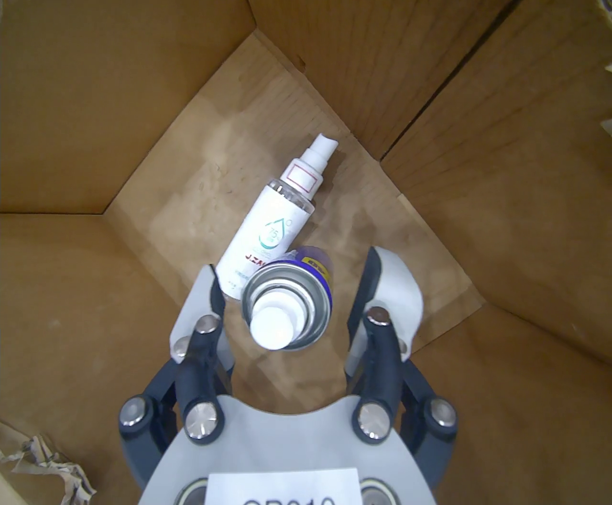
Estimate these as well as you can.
Distance of the spray can located at (287, 311) from the lens?
~8.7 centimetres.

is the spot at pixel (263, 278) closer than 20 centimetres to the camera
(yes/no)
Yes.

Please report the distance between the lens and the white spray bottle located at (268, 225).
~15.1 centimetres.

Is the spot at pixel (470, 347) farther from the camera than the spot at pixel (407, 36), or is it the other way around?
The spot at pixel (470, 347).

So is the spot at pixel (444, 219) further from the camera than 30 centimetres, would you say? (yes/no)
No.

closer one? the spot at pixel (418, 454) / the spot at pixel (461, 219)
The spot at pixel (418, 454).

Say the depth of the spot at pixel (410, 236).
~18.2 centimetres.

what is distance between the spot at pixel (407, 36) and the white spray bottle located at (268, 225)
~11.3 centimetres.

